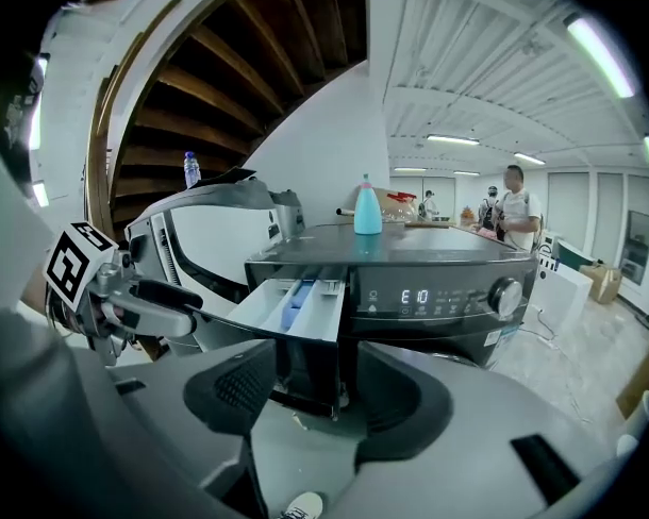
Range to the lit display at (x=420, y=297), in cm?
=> About 22.3 cm
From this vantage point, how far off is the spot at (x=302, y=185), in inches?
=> About 61.6 in
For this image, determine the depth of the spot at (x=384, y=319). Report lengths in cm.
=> About 24.6 cm
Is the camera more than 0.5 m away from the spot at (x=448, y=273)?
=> Nope
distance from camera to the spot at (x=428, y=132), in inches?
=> About 105.0 in
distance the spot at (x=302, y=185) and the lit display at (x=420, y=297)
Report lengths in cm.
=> About 161.7 cm
